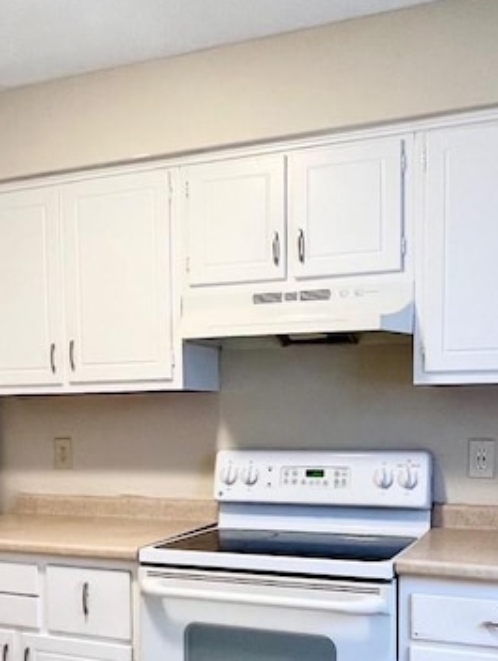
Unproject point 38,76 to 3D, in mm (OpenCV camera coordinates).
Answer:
(-694, -812, 2751)

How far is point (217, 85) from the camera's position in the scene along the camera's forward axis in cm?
255

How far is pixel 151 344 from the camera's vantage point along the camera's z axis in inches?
101

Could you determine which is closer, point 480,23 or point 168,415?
point 480,23

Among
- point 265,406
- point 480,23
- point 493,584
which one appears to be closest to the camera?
point 493,584

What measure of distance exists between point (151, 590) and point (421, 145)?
4.78 ft

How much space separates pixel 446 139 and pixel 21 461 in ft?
6.37

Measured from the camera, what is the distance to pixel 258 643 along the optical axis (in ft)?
6.68

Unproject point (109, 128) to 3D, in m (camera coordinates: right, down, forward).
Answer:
(-0.45, -0.63, 2.67)

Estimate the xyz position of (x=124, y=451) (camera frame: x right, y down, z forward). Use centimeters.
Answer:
(-46, 46, 290)

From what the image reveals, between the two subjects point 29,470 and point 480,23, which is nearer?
point 480,23

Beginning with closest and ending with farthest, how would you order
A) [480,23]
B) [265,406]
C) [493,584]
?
[493,584] < [480,23] < [265,406]

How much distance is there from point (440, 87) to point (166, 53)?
2.81 ft

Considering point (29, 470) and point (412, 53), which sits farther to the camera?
point (29, 470)

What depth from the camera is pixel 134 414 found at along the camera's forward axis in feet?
9.52

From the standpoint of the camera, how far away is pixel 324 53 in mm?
2430

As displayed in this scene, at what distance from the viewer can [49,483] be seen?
3017 millimetres

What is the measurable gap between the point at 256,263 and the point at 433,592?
1102 millimetres

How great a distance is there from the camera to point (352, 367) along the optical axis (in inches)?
102

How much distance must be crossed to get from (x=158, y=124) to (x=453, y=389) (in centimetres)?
124

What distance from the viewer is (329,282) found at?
2.36 m

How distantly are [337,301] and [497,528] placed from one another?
0.85m

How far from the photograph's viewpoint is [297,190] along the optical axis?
2427 millimetres
